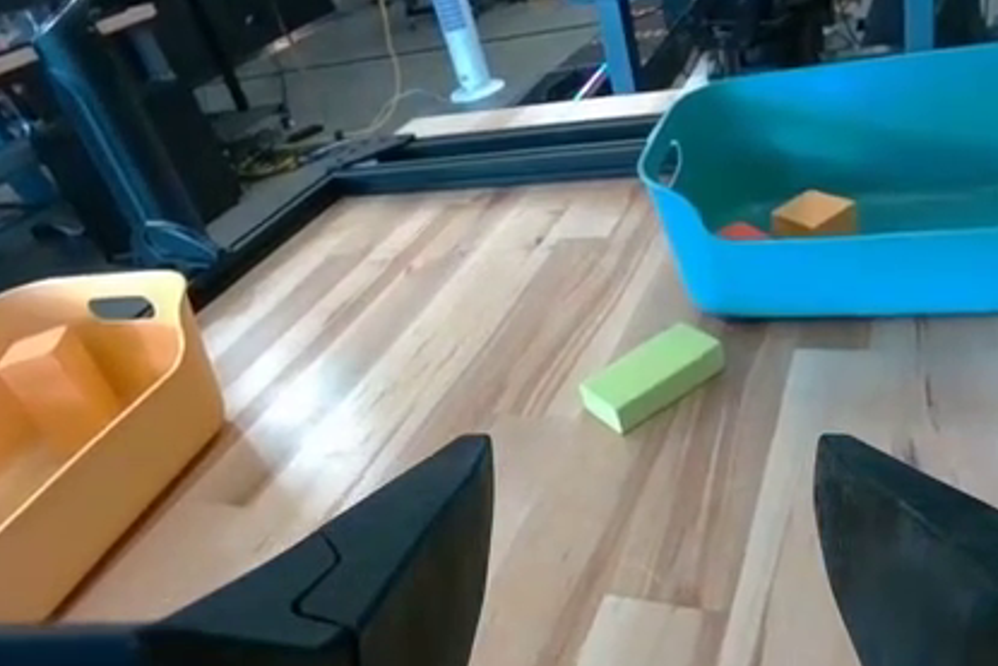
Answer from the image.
Relative to the camera, the teal tray at (948, 135) sits at a depth of 16 in.
From the viewpoint of this photo, the green block at (660, 371) is 14 in away.
The depth of the orange block at (818, 212) is 15 in.
